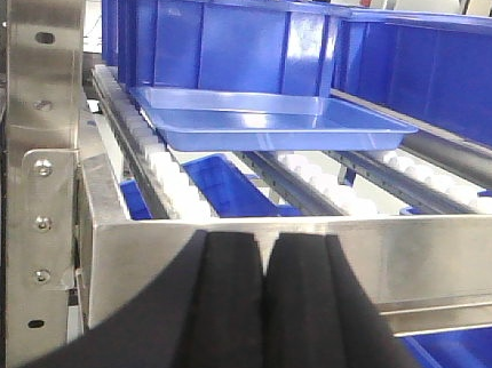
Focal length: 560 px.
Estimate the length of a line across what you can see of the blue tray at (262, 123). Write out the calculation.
Real size ≈ 34.1 cm
Opposite edges: (150, 117), (411, 132)
Size in the image = √((411 − 150)² + (132 − 117)²) = 261 px
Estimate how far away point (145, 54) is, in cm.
79.1
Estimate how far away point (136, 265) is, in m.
0.346
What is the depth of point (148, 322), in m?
0.080
